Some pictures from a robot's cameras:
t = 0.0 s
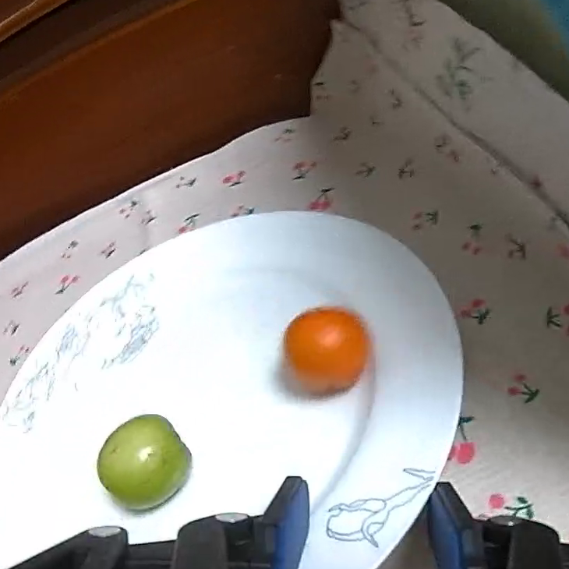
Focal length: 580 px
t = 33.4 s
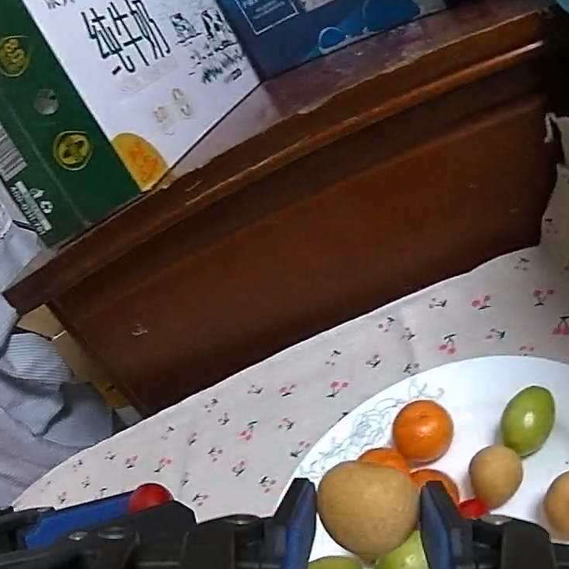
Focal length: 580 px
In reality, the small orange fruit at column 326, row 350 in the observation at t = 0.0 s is 0.03 m wide.
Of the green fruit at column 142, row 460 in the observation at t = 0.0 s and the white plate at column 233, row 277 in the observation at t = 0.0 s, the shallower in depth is the green fruit.
